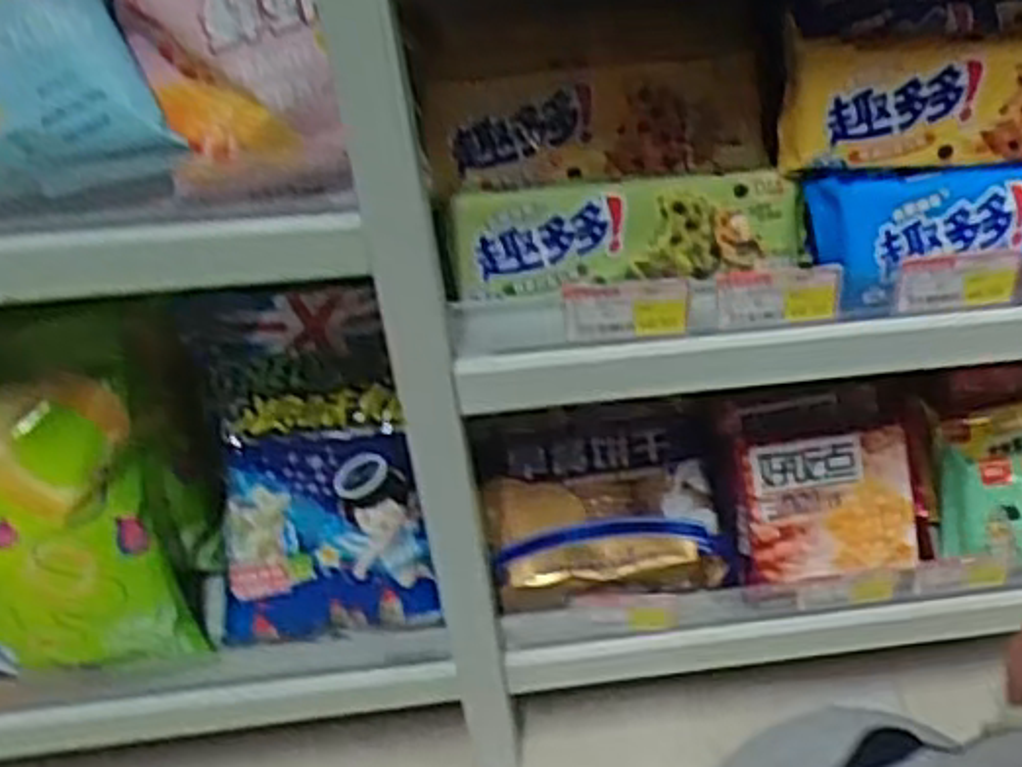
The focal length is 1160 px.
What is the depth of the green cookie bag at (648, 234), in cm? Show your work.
Edge pixels: (449, 249), (802, 218)
Real size: about 21.1 cm
Apparent size = sqrt((802 - 449)^2 + (249 - 218)^2) = 354 px
Distance from the camera = focal length * real size / apparent size = 1160 * 21.1 / 354 = 69.1 cm
